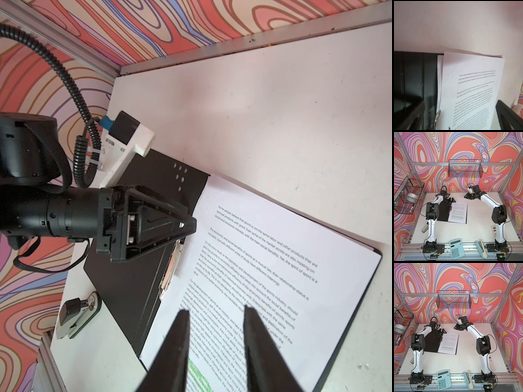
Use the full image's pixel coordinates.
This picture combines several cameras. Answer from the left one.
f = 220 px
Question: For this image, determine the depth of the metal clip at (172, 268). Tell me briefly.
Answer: The metal clip at (172, 268) has a depth from the camera of 13.3in.

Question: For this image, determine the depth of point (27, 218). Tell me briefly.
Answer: Point (27, 218) has a depth from the camera of 9.8in.

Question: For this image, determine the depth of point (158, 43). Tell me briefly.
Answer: Point (158, 43) has a depth from the camera of 17.9in.

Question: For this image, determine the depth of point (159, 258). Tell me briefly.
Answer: Point (159, 258) has a depth from the camera of 14.7in.

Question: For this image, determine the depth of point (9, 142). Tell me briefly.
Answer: Point (9, 142) has a depth from the camera of 8.6in.

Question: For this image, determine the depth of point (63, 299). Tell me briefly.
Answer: Point (63, 299) has a depth from the camera of 24.0in.

